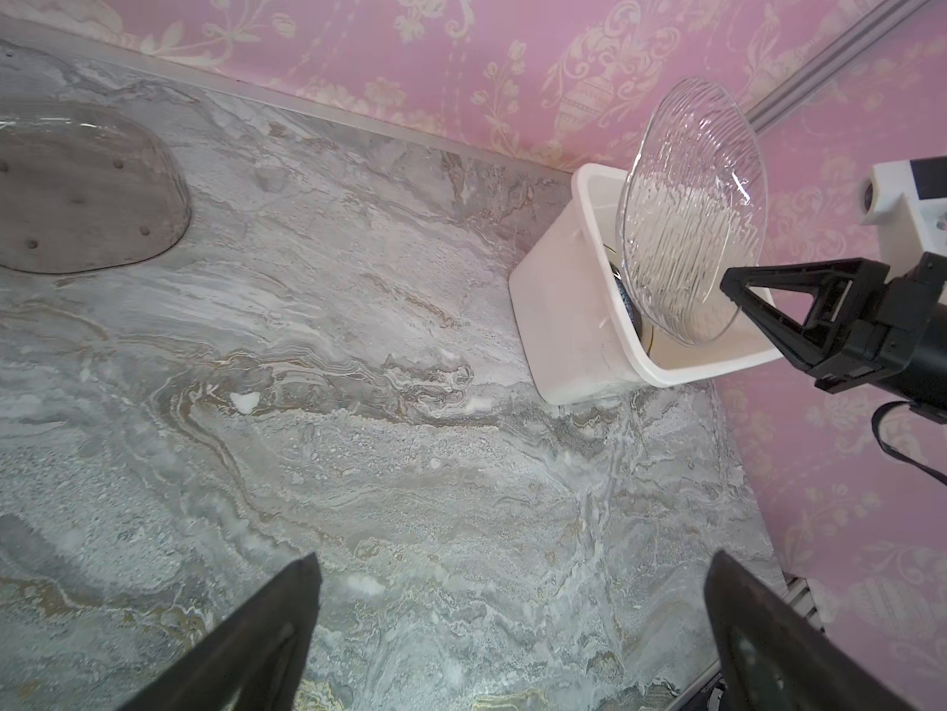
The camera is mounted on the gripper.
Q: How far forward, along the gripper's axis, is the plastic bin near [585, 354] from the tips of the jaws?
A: 31.5 centimetres
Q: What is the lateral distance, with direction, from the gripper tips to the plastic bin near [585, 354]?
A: right 8.3 centimetres
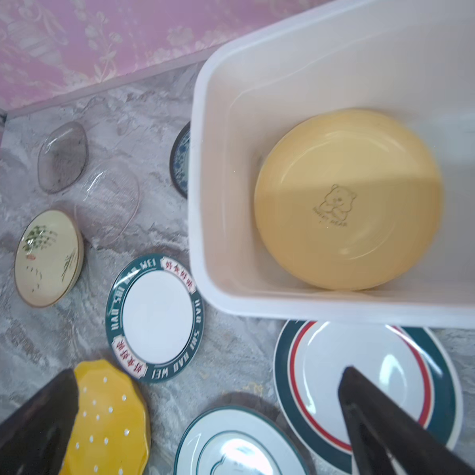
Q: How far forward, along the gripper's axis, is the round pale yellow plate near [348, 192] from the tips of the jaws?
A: 25.0 centimetres
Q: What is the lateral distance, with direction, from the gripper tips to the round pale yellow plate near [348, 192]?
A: right 17.7 centimetres
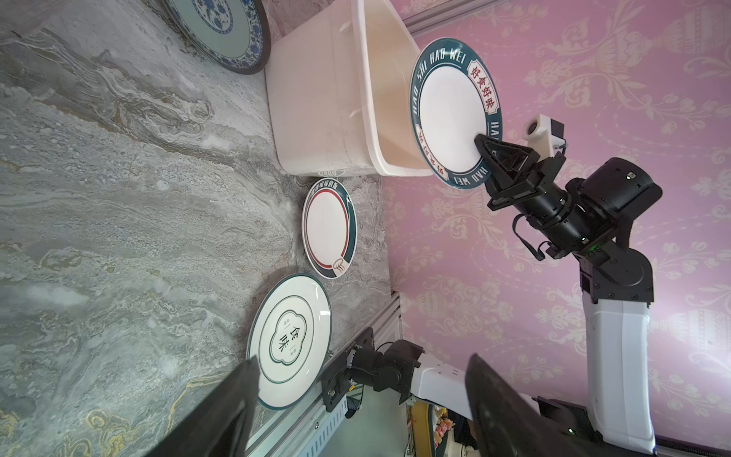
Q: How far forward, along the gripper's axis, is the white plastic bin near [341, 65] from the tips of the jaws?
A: 29.4 centimetres
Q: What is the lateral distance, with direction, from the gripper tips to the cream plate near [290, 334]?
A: left 11.0 centimetres
